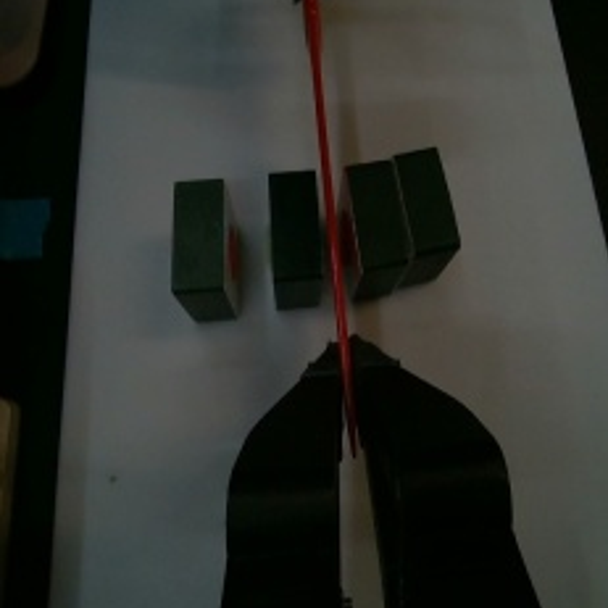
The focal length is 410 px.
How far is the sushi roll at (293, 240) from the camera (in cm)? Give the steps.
True size: about 1.7 cm
Opposite edges: (271, 241), (318, 239)
Size in the image = sqrt((318 - 271)^2 + (241 - 239)^2) = 47 px
Depth = focal length * true size / size in the image = 410 * 1.7 / 47 = 14.8 cm
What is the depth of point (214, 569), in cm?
14.7
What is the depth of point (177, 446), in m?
0.158
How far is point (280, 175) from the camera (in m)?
0.149
